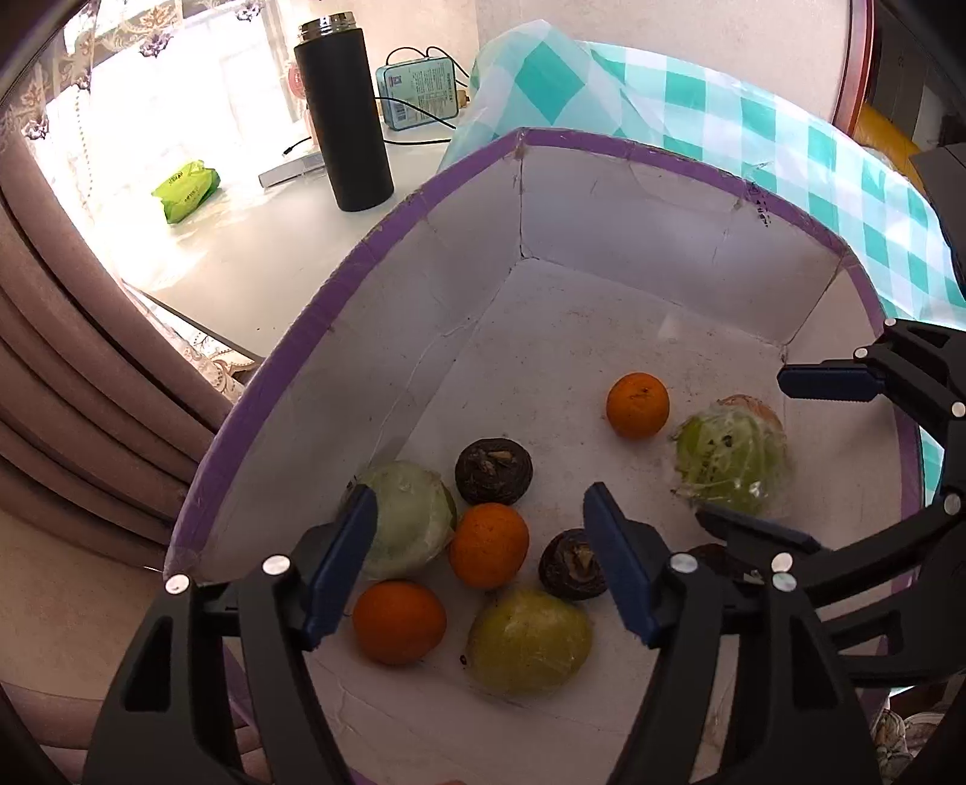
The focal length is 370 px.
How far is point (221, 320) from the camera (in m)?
0.276
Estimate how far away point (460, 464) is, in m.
0.198
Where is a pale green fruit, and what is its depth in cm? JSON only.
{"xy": [407, 525], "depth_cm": 16.6}
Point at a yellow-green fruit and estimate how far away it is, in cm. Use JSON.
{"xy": [528, 640], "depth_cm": 14.0}
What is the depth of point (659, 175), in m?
0.197
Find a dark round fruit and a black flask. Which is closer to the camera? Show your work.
Dark round fruit: pixel (494, 471), depth ≈ 18.8 cm
Black flask: pixel (347, 115), depth ≈ 25.7 cm
Comparison: 18.8 < 25.7
Closer: dark round fruit
